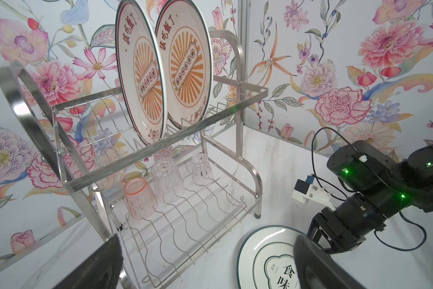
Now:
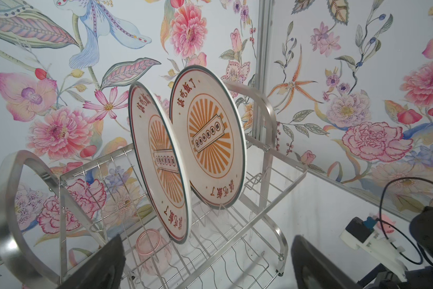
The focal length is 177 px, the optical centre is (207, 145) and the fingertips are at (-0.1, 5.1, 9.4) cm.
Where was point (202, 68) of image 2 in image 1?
out of view
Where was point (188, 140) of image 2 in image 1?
[169, 72]
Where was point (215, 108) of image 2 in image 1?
[193, 40]
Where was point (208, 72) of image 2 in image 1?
[190, 2]
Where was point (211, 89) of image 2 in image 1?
[190, 21]
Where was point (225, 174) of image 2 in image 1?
[197, 102]
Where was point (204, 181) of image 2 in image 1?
[182, 114]
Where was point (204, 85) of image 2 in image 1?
[186, 17]
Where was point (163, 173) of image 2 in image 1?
[145, 98]
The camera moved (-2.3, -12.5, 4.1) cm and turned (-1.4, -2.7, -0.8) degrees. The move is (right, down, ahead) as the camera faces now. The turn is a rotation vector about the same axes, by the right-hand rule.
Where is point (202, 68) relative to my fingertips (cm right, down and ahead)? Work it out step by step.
Match in image 1: out of view, so can't triangulate
Estimated depth ≈ 21.6 cm
Right of the camera ≈ -0.6 cm
Down from the camera ≈ -8.9 cm
Offset = (right, down, depth) − fingertips = (-0.6, -8.9, 21.6) − (-0.1, 5.1, 9.4) = (-0.5, -14.0, 12.2) cm
If I closed now, would that point be between the fingertips? no
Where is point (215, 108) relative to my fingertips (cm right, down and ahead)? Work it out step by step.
Match in image 1: (193, 40)
Lens distortion: small
With the camera's turn undone = (193, 40) rotated by (1.4, 2.7, 0.8) degrees = (203, 34)
Shift in y = 34 − 108 = -74 px
Pixels from centre = 34 − 145 = -111 px
Depth = (focal length × move down − pixels from centre × move ahead) ÷ shift = (177 × (-12.5) − (-111) × 4.1) ÷ (-74) = (-2212.5 − (-455.1)) ÷ (-74) = -1757.4 ÷ (-74) = 23.7 cm
Right of the camera ≈ 1.0 cm
Down from the camera ≈ -4.7 cm
Offset = (right, down, depth) − fingertips = (1.0, -4.7, 23.7) − (-0.1, 5.1, 9.4) = (1.1, -9.8, 14.3) cm
If I closed now, would that point be between the fingertips? no
